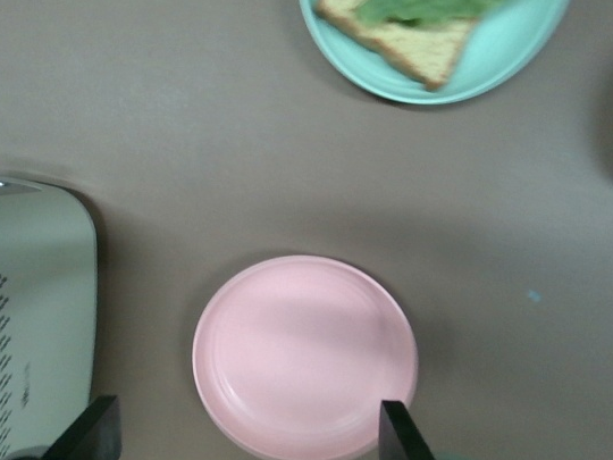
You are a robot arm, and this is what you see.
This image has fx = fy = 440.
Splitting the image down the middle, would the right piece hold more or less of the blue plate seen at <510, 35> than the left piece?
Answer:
more
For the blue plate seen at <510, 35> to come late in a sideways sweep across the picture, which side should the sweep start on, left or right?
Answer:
left
